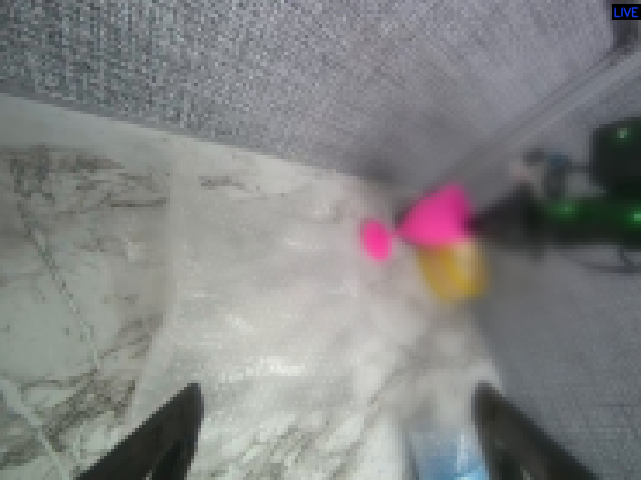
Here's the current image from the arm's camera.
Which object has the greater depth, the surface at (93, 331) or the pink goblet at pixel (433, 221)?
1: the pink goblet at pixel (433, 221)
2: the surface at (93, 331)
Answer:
1: the pink goblet at pixel (433, 221)
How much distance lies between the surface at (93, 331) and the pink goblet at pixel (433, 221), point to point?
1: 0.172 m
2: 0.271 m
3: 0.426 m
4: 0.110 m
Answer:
3: 0.426 m
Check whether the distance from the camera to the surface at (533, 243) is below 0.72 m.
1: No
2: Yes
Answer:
2: Yes
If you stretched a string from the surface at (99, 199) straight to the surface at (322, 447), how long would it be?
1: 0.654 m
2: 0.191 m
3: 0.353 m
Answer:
3: 0.353 m
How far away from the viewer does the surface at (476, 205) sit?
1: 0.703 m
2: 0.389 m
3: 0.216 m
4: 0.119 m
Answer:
1: 0.703 m
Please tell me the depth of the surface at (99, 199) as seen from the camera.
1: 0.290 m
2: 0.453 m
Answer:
1: 0.290 m
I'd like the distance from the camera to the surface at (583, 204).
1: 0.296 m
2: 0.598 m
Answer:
1: 0.296 m
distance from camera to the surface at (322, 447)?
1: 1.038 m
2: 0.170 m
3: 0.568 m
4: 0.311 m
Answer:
4: 0.311 m
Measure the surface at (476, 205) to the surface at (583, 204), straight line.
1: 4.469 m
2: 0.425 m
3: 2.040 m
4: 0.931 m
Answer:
2: 0.425 m
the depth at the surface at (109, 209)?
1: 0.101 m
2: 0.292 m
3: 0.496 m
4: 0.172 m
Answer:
2: 0.292 m
